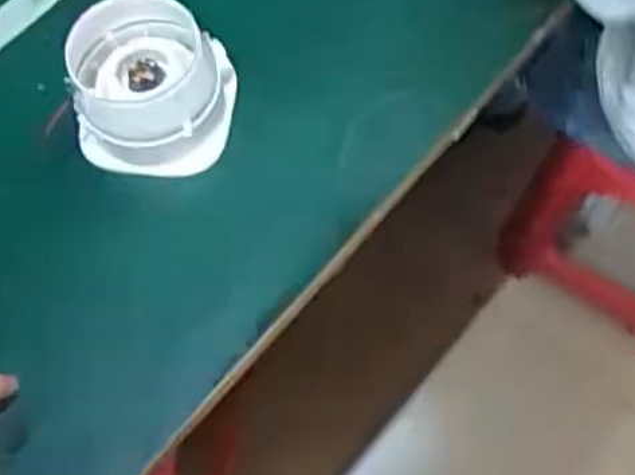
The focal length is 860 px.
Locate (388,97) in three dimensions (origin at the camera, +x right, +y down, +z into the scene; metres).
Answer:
(0.080, -0.158, 0.952)

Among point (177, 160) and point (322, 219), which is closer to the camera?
point (177, 160)

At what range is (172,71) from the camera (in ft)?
2.48

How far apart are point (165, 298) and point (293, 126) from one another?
263mm

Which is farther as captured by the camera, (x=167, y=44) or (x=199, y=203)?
(x=199, y=203)

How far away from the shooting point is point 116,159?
2.510 feet

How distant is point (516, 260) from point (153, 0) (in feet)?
2.98

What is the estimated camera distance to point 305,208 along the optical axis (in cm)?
100.5

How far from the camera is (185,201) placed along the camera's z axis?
3.310 feet

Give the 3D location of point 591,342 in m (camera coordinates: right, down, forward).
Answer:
(0.452, 0.171, 1.435)

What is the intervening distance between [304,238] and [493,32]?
32.0 centimetres

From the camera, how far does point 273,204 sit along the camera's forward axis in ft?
3.31

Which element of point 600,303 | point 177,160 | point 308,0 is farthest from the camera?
point 600,303

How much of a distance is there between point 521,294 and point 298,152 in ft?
2.12

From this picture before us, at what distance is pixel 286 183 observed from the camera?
99.8 cm

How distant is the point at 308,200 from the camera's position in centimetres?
100.1

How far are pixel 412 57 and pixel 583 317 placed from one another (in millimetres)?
688

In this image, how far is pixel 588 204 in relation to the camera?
1.50m

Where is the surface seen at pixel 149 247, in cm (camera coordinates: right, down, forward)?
(-19.9, 1.0, 102.5)

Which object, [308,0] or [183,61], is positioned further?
[308,0]

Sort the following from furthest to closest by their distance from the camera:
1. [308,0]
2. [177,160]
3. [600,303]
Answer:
[600,303], [308,0], [177,160]

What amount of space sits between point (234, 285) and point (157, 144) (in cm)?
33.6

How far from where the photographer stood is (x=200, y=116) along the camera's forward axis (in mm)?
735
